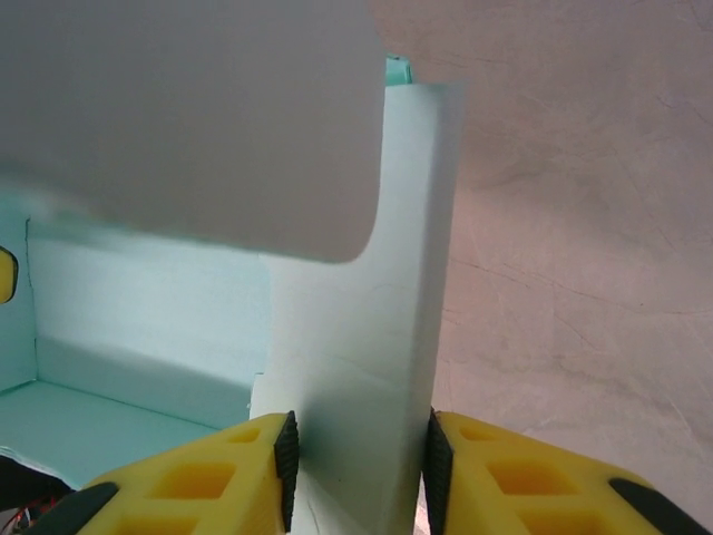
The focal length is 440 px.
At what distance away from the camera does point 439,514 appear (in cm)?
7.4

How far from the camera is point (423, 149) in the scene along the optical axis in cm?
7.7

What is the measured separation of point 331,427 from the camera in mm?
90

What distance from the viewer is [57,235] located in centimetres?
15.5

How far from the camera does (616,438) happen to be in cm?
21.4

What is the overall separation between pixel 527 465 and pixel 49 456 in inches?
5.46

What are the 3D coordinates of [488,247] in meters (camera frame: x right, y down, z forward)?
(0.083, -0.013, 0.263)

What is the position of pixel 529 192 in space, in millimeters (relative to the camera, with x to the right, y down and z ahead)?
(104, -45, 255)

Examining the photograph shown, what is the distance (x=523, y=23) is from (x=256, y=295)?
0.827ft

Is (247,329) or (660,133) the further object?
(660,133)

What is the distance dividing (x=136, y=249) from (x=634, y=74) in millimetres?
260

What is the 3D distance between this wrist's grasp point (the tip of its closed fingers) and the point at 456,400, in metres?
0.184

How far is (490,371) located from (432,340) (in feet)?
0.615

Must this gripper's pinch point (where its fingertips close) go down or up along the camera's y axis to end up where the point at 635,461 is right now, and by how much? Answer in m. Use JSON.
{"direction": "down", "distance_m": 0.058}

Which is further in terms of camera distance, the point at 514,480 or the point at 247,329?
the point at 247,329

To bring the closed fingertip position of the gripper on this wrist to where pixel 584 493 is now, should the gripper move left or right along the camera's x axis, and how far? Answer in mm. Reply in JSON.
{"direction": "right", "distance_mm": 30}

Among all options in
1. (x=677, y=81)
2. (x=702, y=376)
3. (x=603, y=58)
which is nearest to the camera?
(x=702, y=376)

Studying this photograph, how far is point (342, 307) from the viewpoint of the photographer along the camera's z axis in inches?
3.41

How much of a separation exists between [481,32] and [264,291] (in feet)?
0.820

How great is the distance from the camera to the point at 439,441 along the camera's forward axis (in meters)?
0.075

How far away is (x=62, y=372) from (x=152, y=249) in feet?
0.220

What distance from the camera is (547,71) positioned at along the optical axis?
0.259 metres

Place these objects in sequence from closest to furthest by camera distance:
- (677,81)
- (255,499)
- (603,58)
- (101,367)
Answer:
(255,499), (101,367), (677,81), (603,58)

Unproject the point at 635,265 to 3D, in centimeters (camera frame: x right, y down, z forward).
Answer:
(14.4, -0.2, 22.0)

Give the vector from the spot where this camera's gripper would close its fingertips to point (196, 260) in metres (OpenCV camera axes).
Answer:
(-0.051, -0.038, 0.046)

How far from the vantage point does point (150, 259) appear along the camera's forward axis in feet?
0.475

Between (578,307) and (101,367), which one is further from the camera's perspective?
(578,307)
